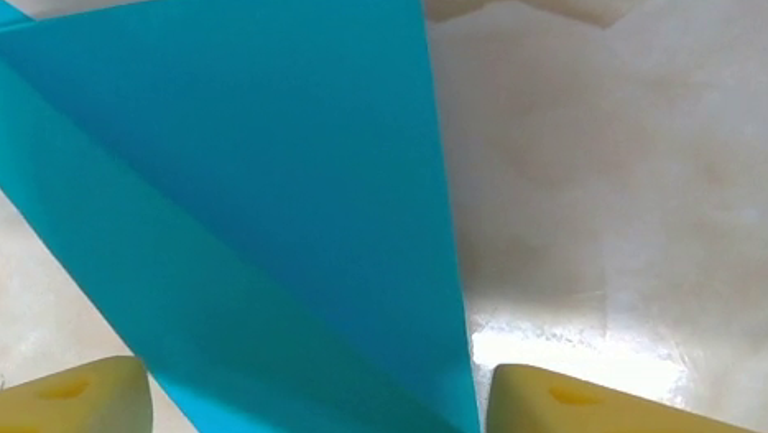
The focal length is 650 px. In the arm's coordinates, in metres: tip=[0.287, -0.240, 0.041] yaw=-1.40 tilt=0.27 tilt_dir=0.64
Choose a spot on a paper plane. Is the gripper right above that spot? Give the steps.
Paper plane: pixel (260, 183)
Going straight down, the gripper lands at: (320, 391)
Offset right in the image ≈ -0.011 m
Offset up in the image ≈ 0.027 m
Image right, in the arm's axes = (cos(yaw), sin(yaw)) = (cos(-1.40), sin(-1.40)) = (0.170, -0.985)
Image up, in the arm's axes = (-sin(yaw), cos(yaw)) = (0.985, 0.170)
Move = offset right × image right + offset up × image up = -0.011 × (0.170, -0.985) + 0.027 × (0.985, 0.170) = (0.025, 0.015) m
Goal = tip + move = (0.287, -0.240) + (0.025, 0.015) = (0.312, -0.225) m
Length of the move = √(0.025² + 0.015²) = 0.029 m
Lined up (within 0.02 m)? 0.029 ≥ 0.02, so no
